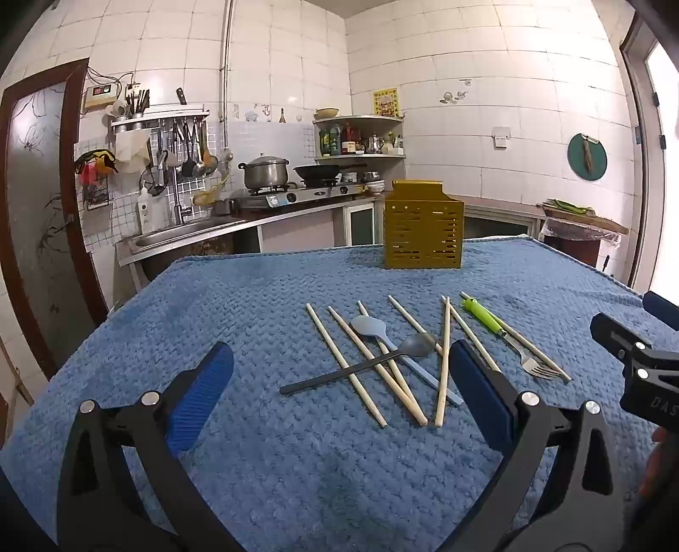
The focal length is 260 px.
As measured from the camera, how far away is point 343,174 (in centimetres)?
212.7

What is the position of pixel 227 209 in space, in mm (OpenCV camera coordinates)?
(-645, -358, 1395)

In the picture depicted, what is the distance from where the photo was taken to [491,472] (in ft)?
0.39

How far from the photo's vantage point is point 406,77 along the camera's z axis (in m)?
1.75

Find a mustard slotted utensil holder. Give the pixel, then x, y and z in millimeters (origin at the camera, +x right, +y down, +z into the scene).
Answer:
(422, 226), at (151, -80, 460)

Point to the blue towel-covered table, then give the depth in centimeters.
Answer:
[254, 306], 38.0 centimeters

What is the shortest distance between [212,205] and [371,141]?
1.30 meters

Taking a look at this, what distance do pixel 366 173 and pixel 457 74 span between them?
119.8 cm

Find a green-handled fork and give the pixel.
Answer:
(487,321)

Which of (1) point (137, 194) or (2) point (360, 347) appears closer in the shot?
(2) point (360, 347)

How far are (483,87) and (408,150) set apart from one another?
873 millimetres

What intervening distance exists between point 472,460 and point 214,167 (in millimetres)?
1661

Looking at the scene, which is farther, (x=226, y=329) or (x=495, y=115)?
(x=495, y=115)

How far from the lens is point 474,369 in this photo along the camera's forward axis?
81 mm

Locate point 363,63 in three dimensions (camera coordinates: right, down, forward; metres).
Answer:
(0.237, -1.980, 1.929)

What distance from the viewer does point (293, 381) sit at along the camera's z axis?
0.23m

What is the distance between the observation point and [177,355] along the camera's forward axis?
0.858ft

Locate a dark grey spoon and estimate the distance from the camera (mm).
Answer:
[418,344], 264 mm

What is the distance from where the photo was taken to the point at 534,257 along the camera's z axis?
0.51m

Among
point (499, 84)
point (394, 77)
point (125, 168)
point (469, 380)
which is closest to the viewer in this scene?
point (469, 380)

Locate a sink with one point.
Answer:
(183, 231)

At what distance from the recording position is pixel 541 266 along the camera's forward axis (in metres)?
0.46

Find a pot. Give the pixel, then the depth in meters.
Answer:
[265, 171], 1.273 meters
